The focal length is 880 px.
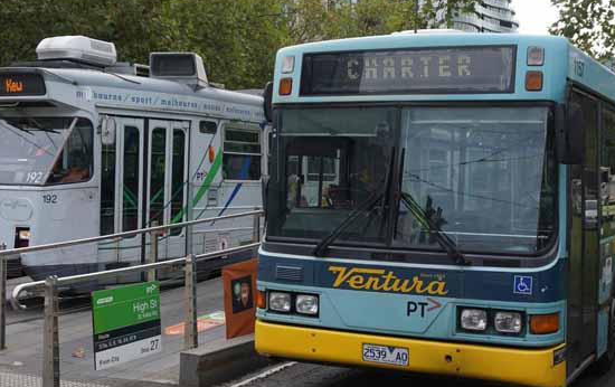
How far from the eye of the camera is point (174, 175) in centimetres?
1426

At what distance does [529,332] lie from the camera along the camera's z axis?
633 centimetres

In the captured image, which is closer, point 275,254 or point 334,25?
point 275,254

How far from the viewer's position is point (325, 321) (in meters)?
6.96

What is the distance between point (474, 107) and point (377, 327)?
1.84m

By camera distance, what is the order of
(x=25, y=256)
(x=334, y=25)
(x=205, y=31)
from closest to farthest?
1. (x=25, y=256)
2. (x=205, y=31)
3. (x=334, y=25)

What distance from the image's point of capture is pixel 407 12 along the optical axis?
57.1 ft

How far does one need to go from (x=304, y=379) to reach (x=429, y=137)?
2.88m

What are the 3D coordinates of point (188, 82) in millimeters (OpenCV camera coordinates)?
(-2002, -1871, 14713)

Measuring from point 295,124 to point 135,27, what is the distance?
14.9m

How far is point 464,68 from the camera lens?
22.3 ft

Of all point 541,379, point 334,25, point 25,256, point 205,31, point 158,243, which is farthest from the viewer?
point 334,25

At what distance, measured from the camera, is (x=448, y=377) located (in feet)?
21.4

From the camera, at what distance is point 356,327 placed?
6837 mm

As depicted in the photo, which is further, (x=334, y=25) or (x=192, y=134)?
(x=334, y=25)

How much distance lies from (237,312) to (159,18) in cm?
1422

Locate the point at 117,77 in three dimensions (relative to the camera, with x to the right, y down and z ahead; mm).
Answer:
(-2850, -1741, 13173)

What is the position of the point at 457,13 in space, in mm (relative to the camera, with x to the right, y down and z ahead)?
(2835, -3383, 16396)

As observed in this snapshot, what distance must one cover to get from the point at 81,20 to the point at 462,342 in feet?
50.0

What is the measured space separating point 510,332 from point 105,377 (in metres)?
3.99

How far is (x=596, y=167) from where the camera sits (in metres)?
7.72

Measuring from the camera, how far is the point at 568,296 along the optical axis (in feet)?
22.1

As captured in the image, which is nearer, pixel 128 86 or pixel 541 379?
pixel 541 379
